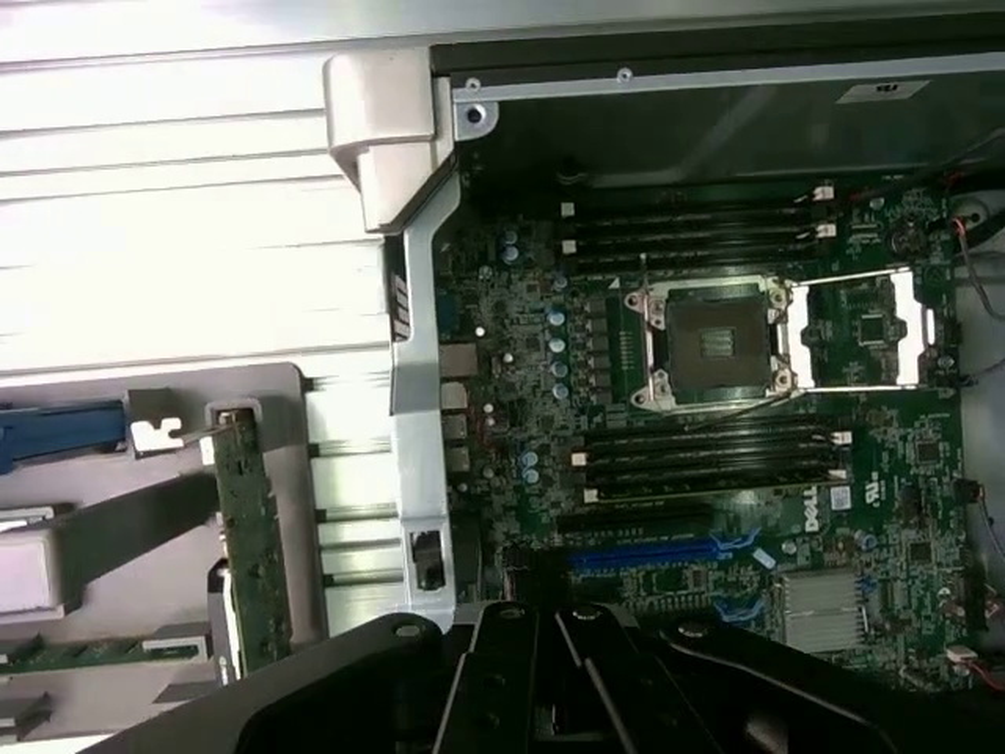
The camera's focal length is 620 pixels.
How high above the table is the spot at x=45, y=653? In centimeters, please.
2.2

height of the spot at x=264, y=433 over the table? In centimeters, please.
4.3

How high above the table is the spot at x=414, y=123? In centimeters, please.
16.6

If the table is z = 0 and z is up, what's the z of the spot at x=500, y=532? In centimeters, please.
1.6

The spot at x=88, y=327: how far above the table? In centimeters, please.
0.0

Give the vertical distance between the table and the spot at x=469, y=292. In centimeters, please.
1.6

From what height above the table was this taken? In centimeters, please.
36.9

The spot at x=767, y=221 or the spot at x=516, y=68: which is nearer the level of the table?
spot at x=767, y=221

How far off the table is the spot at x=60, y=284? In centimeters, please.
0.0

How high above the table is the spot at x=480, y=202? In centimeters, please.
1.5

